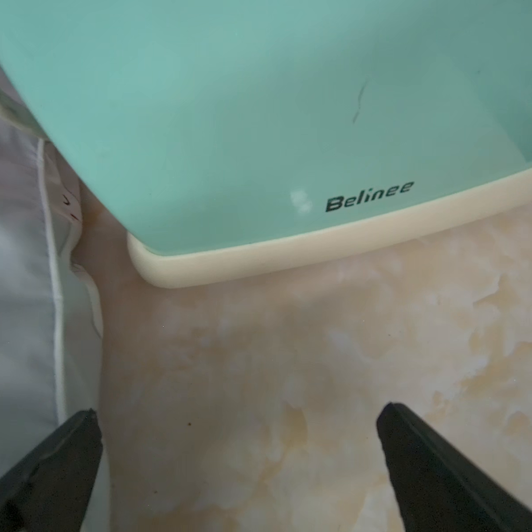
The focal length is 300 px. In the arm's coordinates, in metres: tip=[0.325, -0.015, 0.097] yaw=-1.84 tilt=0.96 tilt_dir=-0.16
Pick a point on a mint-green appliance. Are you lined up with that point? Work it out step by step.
Mint-green appliance: pixel (286, 115)
Going straight down, the gripper lands at: (267, 430)
Gap right in the picture ≈ 0.019 m
Gap up in the picture ≈ 0.085 m
Picture right, in the arm's axes = (cos(yaw), sin(yaw)) = (cos(-1.84), sin(-1.84)) = (-0.266, -0.964)
Picture up, in the arm's axes = (-sin(yaw), cos(yaw)) = (0.964, -0.266)
Move = gap right × picture right + gap up × picture up = 0.019 × (-0.266, -0.964) + 0.085 × (0.964, -0.266) = (0.077, -0.041) m
New position = tip + move = (0.325, -0.015) + (0.077, -0.041) = (0.402, -0.056) m
Distance to move = √(0.077² + (-0.041)²) = 0.087 m
Lined up (within 0.02 m)? 0.087 ≥ 0.02, so no
